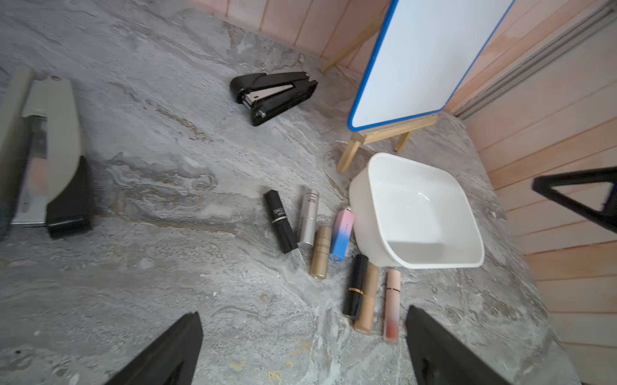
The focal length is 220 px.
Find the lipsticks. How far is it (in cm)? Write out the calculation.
Pixel: (280, 220)
Edges: (268, 191), (291, 251)
Span in pixels = sqrt((291 - 268)^2 + (251 - 191)^2) = 64 px
True span: about 7.4 cm
Distance from the camera = focal length * true span / span in pixels = 220 * 7.4 / 64 = 25.4 cm
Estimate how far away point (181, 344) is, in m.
0.079
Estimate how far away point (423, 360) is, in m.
0.082
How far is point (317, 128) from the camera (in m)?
0.377
